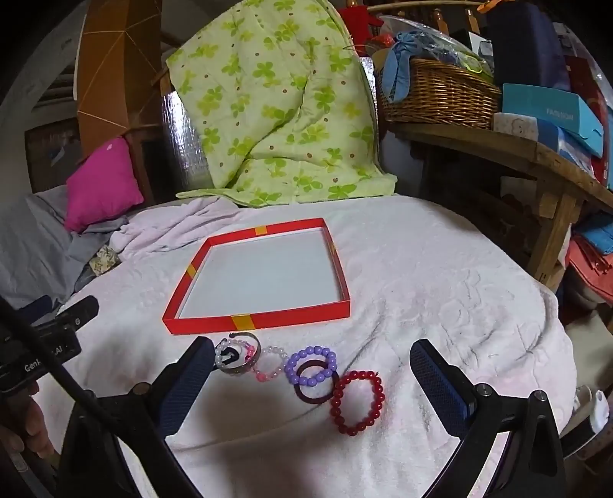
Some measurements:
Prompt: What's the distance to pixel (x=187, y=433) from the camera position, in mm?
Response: 181 mm

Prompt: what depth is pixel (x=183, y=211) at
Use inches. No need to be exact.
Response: 25 in

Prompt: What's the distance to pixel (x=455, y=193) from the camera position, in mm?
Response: 880 mm

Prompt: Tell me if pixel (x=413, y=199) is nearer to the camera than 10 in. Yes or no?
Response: No

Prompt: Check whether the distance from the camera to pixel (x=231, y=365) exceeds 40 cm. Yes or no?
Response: No

